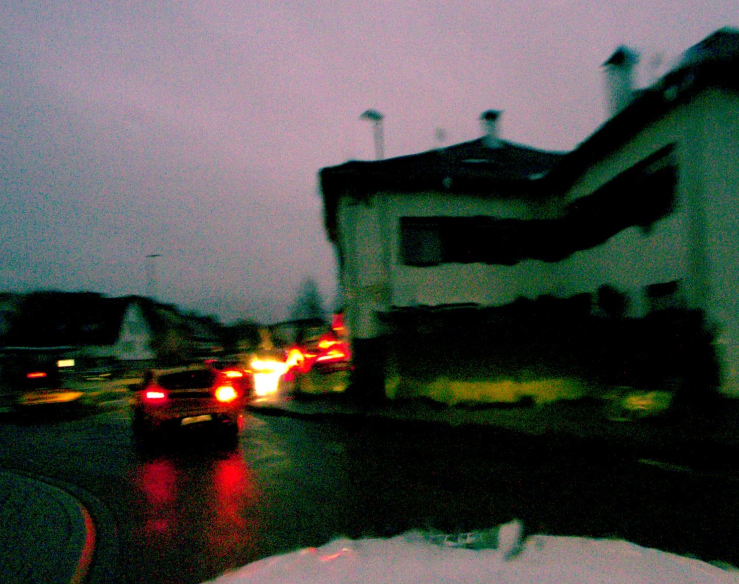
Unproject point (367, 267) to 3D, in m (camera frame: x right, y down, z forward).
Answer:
(0.04, -0.82, 17.69)

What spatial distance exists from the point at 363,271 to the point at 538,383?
27.0 feet

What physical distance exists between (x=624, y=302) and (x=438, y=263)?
22.3 feet

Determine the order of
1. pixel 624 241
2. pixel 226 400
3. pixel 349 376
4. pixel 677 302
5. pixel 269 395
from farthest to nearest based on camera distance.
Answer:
pixel 269 395 → pixel 349 376 → pixel 624 241 → pixel 677 302 → pixel 226 400

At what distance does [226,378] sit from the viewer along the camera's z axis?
32.9ft

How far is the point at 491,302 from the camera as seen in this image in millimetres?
17750

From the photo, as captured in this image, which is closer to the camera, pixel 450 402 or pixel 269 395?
pixel 450 402

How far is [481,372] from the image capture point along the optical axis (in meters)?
11.9

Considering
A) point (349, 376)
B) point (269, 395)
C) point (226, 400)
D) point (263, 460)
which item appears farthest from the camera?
point (269, 395)

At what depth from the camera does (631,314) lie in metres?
12.9

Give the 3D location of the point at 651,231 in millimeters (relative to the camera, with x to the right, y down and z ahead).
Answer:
(7487, -1644, 12106)

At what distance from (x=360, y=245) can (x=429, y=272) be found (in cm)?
259

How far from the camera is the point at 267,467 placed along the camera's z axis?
7255 millimetres

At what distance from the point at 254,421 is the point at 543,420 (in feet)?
18.7

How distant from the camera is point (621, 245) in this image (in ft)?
44.3

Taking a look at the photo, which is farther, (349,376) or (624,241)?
(349,376)

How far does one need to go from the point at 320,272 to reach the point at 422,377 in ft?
79.7

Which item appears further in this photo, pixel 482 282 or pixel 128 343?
pixel 128 343

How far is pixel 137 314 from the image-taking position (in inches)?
2646

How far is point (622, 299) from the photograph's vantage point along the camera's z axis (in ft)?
44.1

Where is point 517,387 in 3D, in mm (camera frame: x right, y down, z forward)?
(3629, 2289, 11369)

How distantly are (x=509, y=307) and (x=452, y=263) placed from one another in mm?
2719

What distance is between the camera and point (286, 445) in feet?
28.7
